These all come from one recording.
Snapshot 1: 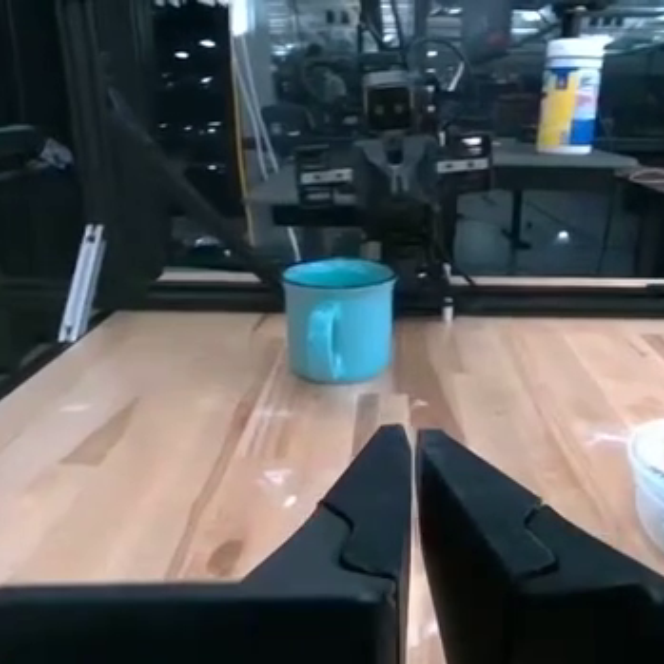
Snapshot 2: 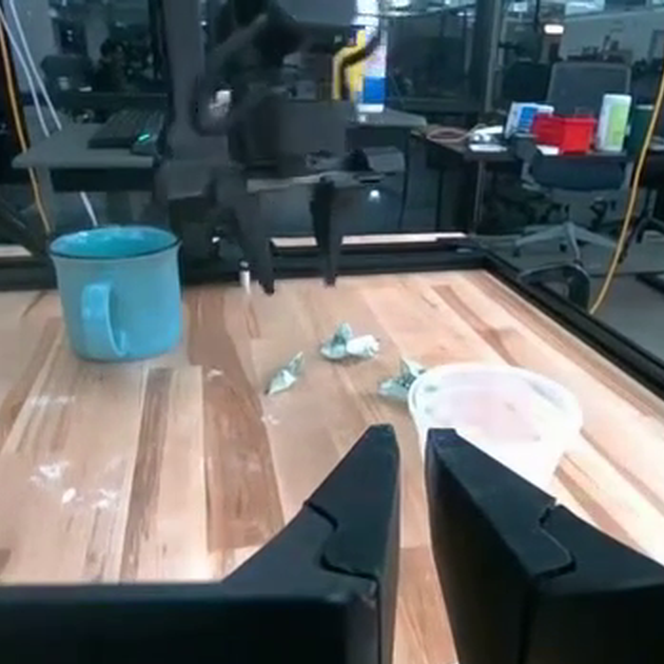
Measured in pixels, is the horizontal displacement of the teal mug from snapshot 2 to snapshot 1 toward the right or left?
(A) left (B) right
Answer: B
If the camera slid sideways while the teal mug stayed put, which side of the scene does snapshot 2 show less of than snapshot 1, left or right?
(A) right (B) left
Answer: B
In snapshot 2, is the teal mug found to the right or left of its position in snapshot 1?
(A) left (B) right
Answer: A
